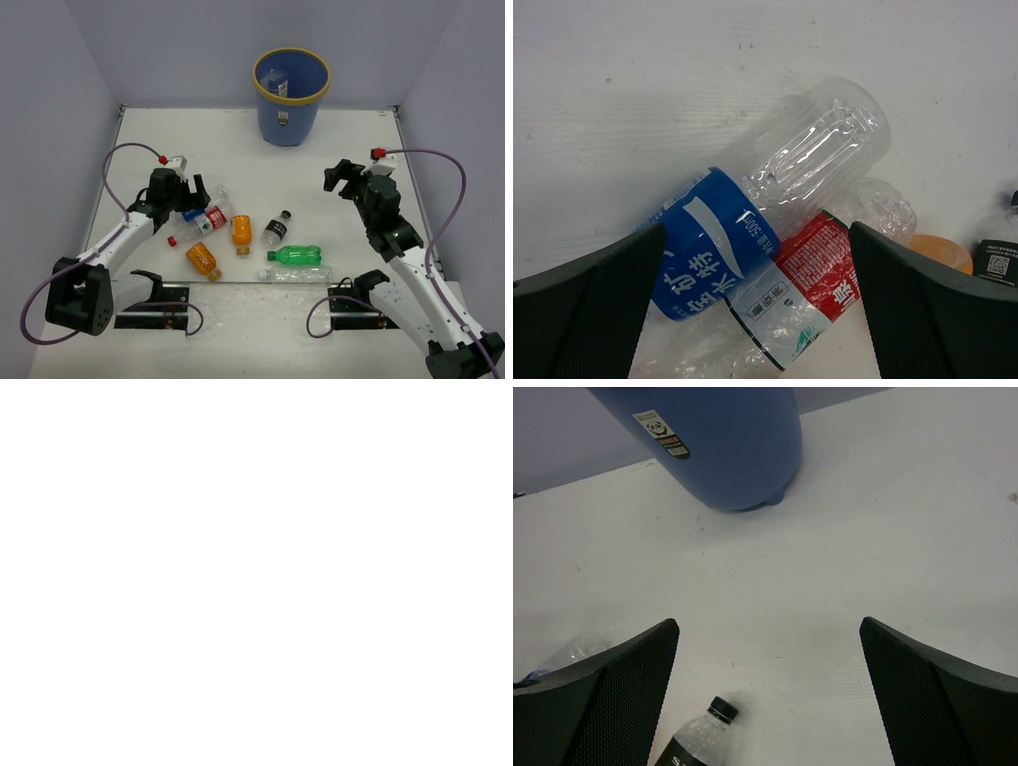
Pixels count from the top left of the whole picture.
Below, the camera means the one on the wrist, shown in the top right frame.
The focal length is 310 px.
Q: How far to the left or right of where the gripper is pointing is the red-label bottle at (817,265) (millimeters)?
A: 35 right
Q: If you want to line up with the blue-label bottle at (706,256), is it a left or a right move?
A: left
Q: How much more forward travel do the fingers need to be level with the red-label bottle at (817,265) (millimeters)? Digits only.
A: 7
